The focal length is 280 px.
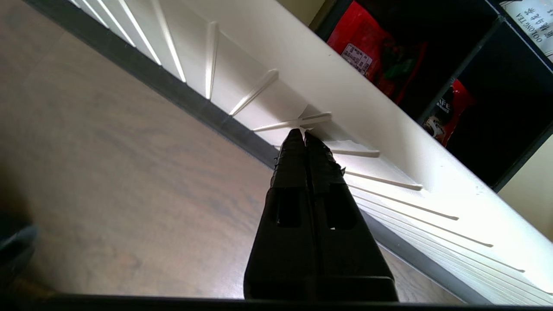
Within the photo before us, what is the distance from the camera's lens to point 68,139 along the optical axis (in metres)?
0.424

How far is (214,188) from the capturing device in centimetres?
48.7

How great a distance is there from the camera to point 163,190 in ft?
1.521

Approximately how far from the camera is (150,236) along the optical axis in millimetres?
460

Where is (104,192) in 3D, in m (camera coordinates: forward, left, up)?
(0.439, 0.276, -0.058)

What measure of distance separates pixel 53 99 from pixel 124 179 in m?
0.157

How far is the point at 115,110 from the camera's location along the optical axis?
440 mm

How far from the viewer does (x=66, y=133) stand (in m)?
0.422

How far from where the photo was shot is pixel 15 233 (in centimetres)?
39.2

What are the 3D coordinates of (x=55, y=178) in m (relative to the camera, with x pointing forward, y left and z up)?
(0.420, 0.340, -0.034)

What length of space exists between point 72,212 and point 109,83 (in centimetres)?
21.0

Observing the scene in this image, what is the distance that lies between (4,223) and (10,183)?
0.057 meters

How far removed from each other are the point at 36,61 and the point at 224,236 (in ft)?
1.298

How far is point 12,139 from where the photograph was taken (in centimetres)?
40.4
